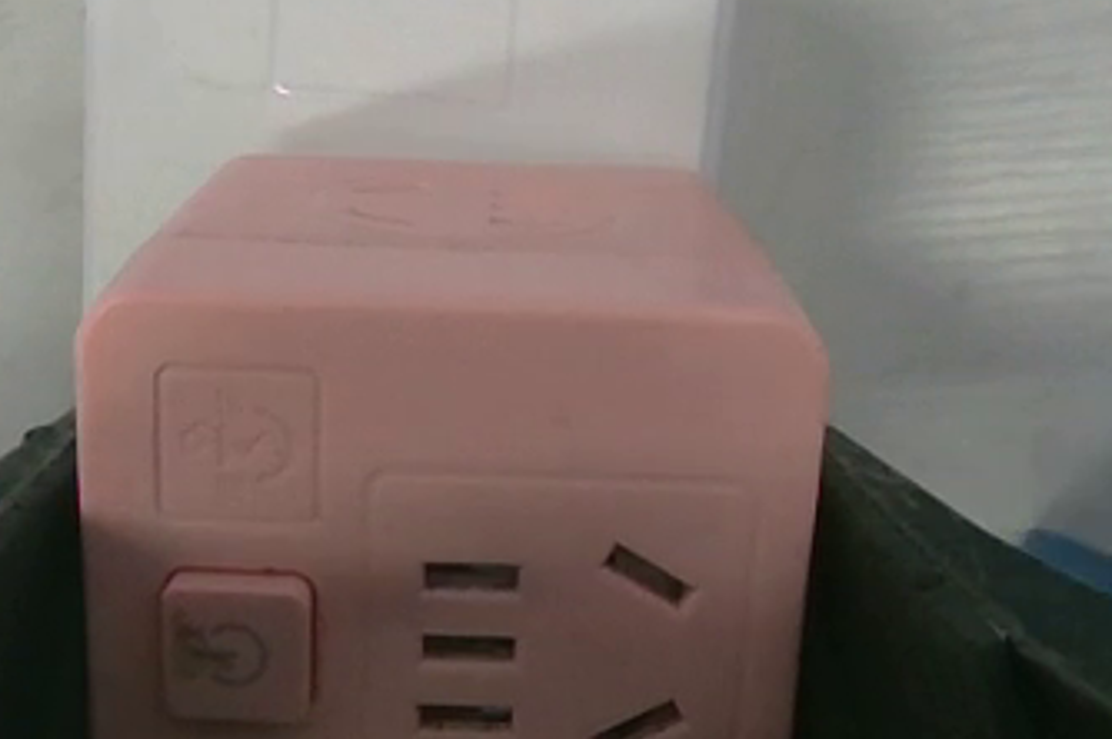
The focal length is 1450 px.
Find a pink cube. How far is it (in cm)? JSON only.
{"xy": [457, 374], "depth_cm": 10.9}
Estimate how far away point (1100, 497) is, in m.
0.222
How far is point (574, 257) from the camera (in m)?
0.123
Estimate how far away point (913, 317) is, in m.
0.234
